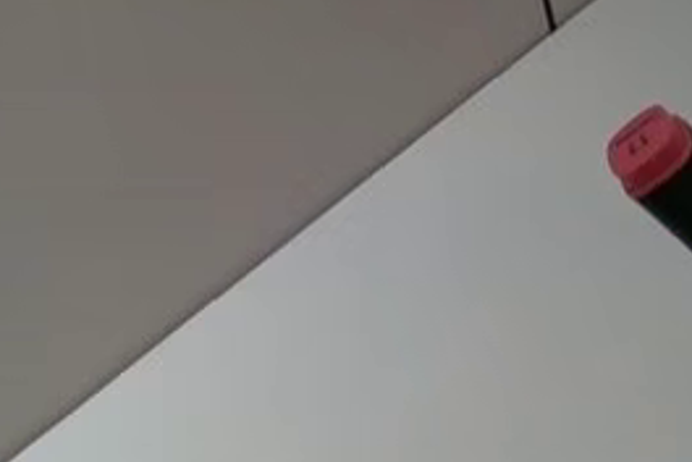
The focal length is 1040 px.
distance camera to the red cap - 16 cm
